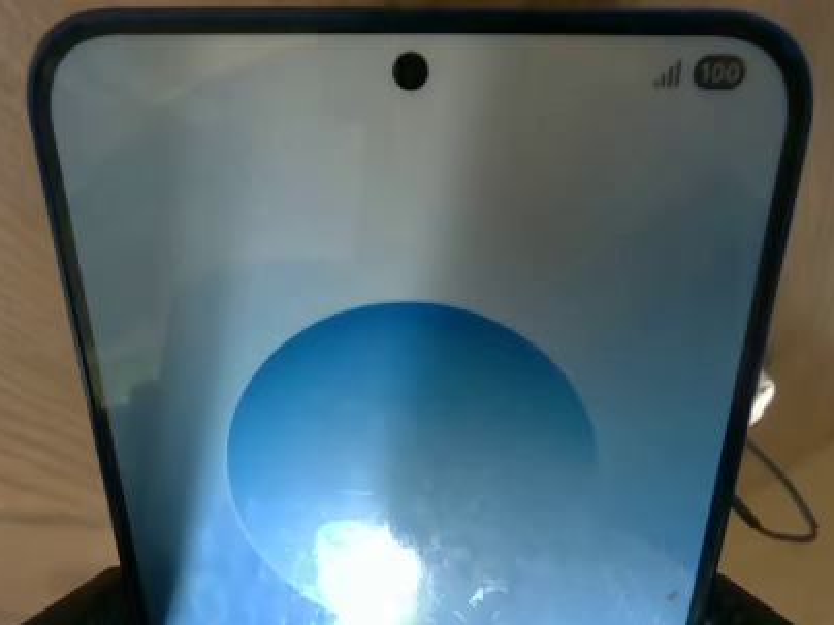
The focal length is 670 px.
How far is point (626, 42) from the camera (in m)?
0.062
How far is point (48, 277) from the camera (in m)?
0.196
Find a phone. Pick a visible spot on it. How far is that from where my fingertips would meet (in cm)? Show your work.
Where the fingertips would meet: at (415, 609), depth ≈ 9.5 cm
Phone: at (420, 219), depth ≈ 6.9 cm
Ahead = object depth − fingertip depth = 6.9 − 9.5 = -2.6 cm
Right of the fingertips ≈ 0.1 cm
Down from the fingertips ≈ -4.9 cm
Straight-line distance = √(ahead² + right² + down²) = √((-2.6)² + 0.1² + (-4.9)²) = 5.5 cm
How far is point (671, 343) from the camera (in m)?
0.072
